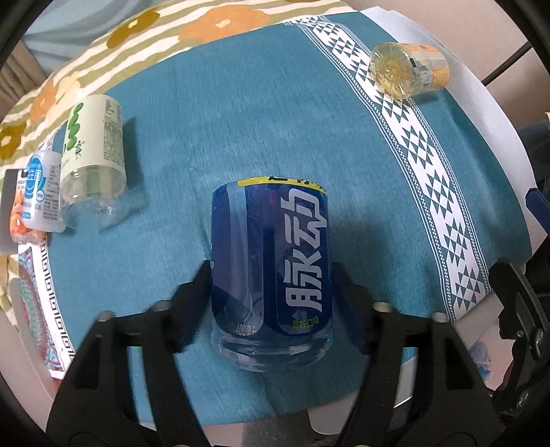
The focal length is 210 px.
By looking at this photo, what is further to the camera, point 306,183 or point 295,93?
point 295,93

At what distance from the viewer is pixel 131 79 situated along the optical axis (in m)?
0.180

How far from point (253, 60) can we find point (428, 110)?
0.196 m

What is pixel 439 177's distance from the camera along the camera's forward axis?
0.150 metres

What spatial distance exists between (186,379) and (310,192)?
165 millimetres

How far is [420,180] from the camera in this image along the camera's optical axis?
0.149m

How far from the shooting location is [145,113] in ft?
0.541

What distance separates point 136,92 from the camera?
173 millimetres

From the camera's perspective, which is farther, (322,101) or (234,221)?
(322,101)

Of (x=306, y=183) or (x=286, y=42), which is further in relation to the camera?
(x=286, y=42)

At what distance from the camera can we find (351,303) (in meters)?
0.079

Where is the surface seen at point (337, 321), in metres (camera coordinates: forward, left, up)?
(0.128, -0.045, -0.077)

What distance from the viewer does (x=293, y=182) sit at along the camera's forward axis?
0.299 ft

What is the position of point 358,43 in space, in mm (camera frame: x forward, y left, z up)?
(187, -106, 209)

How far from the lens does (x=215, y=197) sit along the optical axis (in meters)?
0.099

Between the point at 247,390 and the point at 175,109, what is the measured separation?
243 millimetres

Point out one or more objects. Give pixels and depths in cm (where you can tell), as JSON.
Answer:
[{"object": "blue label", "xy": [272, 272], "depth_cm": 8.1}, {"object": "small blue-and-white labelled container", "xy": [38, 193]}, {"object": "green-labelled cup", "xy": [91, 155]}]

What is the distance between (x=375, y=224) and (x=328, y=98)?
0.115 m
